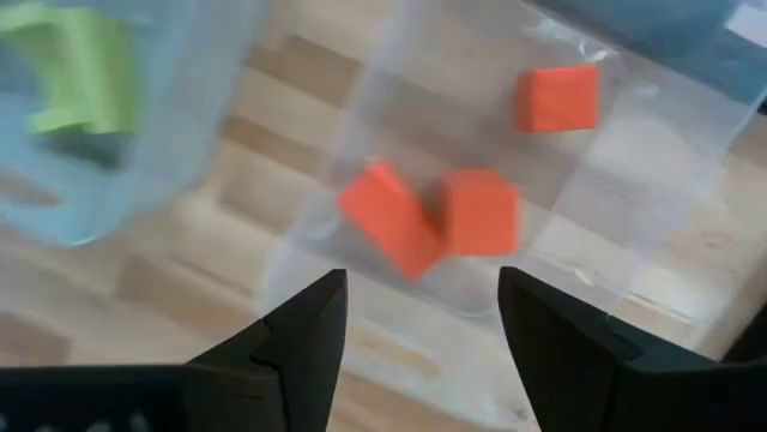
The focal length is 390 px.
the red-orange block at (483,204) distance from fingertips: 70 millimeters
